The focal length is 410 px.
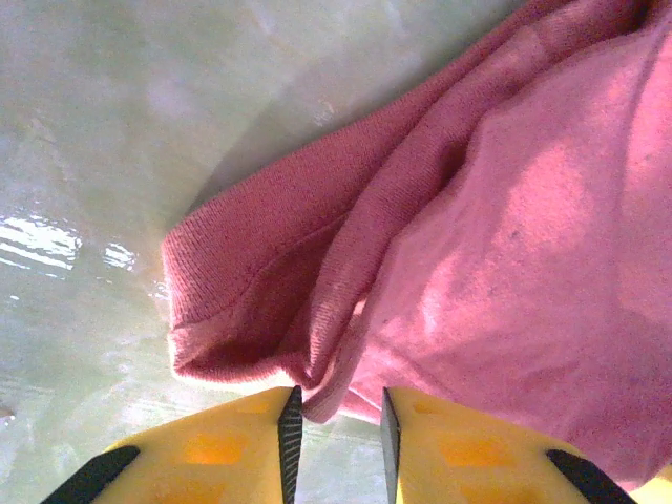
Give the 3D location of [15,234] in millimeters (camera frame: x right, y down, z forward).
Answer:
(-70, -4, 89)

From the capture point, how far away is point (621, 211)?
13.1cm

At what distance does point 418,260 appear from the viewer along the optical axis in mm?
110

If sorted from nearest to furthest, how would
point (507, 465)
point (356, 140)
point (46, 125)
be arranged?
point (507, 465), point (46, 125), point (356, 140)

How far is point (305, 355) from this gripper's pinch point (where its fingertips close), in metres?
0.015

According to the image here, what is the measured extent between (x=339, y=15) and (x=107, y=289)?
8.5 centimetres

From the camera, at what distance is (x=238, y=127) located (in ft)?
0.307

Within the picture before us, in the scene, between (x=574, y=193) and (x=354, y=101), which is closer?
(x=354, y=101)

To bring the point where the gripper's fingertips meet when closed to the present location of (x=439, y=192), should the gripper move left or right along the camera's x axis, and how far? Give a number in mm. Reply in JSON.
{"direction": "right", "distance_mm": 25}

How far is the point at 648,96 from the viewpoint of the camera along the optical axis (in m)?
0.112

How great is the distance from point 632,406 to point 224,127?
196mm

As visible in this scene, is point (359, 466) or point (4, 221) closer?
point (4, 221)

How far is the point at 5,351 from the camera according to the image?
10.0cm

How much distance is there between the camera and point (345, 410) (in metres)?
0.142

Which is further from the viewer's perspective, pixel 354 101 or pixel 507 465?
pixel 354 101

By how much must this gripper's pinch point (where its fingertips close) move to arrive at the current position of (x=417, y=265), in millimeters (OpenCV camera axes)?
(21, -26, 17)

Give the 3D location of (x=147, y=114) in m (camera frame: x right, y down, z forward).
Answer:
(-0.040, -0.029, 0.086)

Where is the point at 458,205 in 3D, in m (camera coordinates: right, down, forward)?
(0.031, -0.012, 0.105)

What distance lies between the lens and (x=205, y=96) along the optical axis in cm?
8.8

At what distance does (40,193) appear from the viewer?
8.7 cm

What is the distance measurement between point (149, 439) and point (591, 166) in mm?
128

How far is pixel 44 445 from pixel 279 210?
97 mm

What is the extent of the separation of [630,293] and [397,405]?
12.3 cm

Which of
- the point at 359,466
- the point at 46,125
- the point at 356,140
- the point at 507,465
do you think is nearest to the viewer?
the point at 507,465

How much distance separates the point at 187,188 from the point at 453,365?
0.339ft

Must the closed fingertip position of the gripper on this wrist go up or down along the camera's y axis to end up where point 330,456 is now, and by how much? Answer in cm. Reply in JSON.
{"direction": "down", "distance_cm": 5.3}

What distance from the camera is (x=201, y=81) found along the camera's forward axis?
0.284 ft
